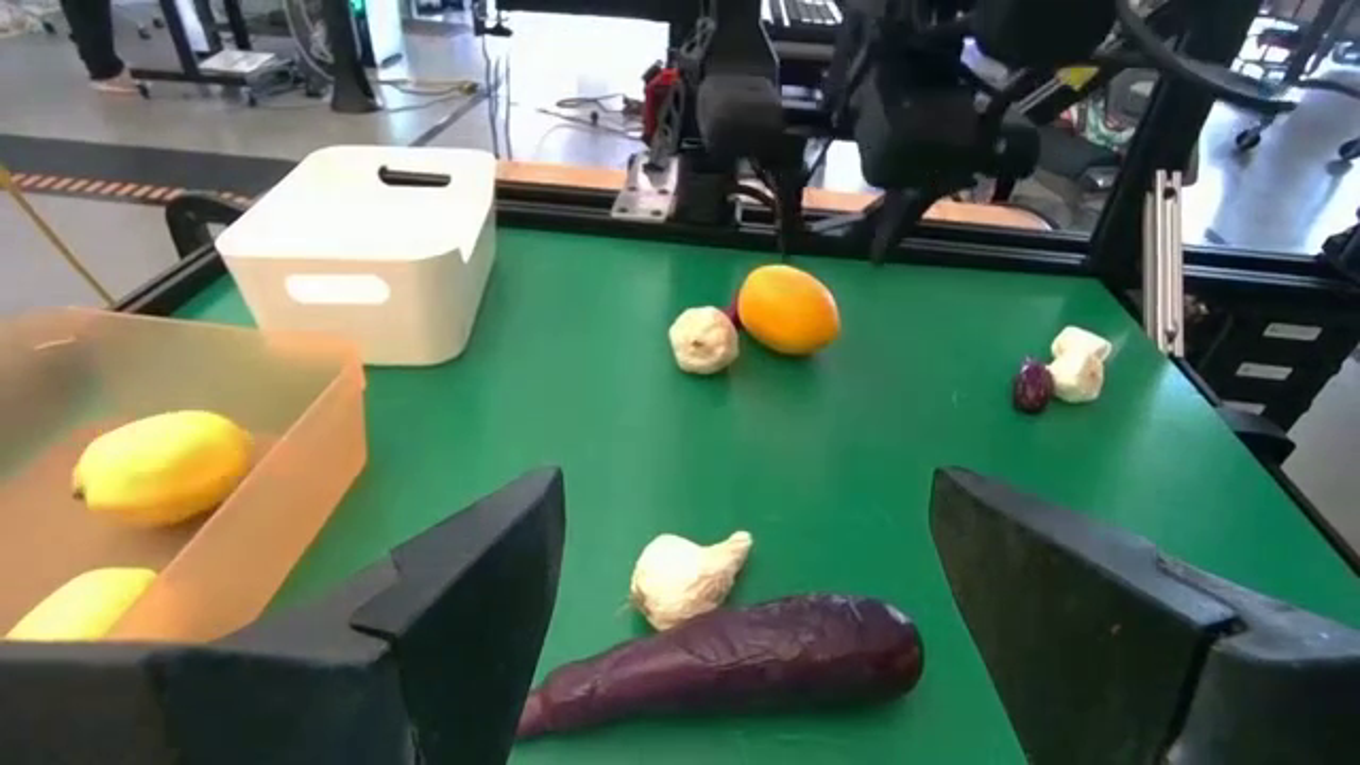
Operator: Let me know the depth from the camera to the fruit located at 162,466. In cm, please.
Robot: ~31.0cm
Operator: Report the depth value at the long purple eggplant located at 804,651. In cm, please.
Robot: ~25.5cm
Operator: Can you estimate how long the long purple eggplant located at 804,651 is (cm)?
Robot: ~14.4cm
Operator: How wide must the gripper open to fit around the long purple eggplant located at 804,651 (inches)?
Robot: ~1.4in
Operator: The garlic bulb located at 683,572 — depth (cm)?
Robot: ~28.4cm
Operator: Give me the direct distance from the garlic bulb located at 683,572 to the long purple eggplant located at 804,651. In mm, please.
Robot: ~58mm
